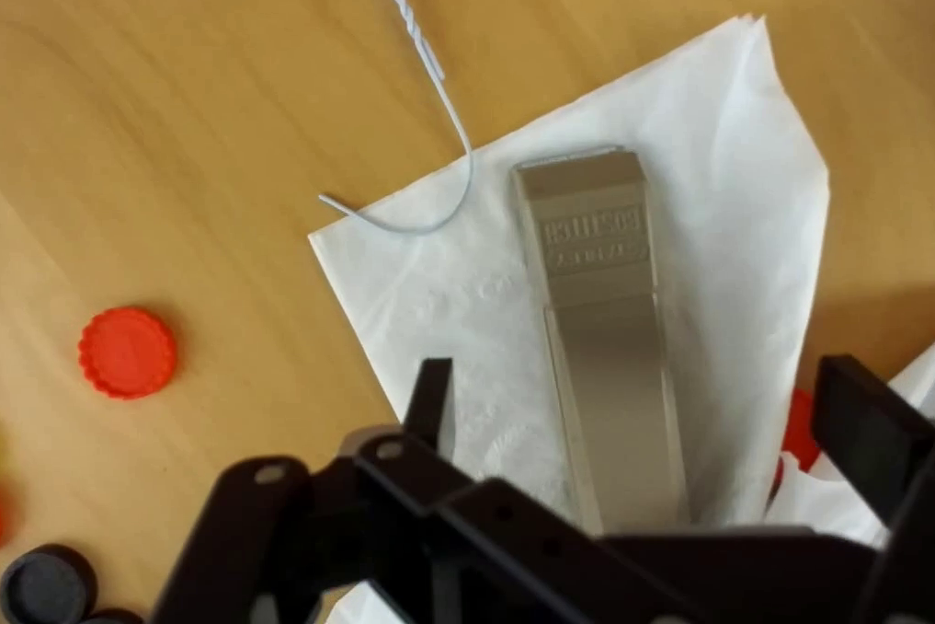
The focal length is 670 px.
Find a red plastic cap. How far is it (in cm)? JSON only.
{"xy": [128, 341], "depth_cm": 23.4}
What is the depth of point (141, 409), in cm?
24.0
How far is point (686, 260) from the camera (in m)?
0.219
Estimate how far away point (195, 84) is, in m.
0.230
